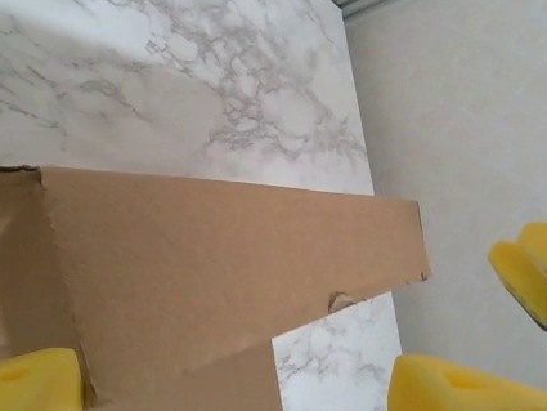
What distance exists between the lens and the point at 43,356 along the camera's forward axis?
82mm

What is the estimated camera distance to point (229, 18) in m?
0.501

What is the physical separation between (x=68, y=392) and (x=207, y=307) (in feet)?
0.190

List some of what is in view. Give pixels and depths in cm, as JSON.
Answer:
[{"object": "cardboard wall", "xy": [209, 268], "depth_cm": 14.6}]

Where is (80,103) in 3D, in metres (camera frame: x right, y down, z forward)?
(-0.125, -0.066, 0.318)

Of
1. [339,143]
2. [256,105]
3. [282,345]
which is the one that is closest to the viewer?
[282,345]

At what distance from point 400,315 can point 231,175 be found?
0.441 m

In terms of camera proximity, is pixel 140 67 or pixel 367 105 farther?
pixel 367 105

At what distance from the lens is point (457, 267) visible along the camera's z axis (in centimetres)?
73.6

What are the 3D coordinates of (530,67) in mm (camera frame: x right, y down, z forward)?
(341, -183, 702)

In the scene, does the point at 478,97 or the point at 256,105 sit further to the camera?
the point at 478,97

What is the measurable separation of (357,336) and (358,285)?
1.301ft

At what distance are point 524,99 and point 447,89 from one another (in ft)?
0.336

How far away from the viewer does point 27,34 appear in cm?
29.4

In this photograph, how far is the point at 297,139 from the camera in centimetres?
57.3

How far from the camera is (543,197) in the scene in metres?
0.686

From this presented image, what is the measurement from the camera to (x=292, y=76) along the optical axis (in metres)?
0.596

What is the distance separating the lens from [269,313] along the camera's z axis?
16.4 cm
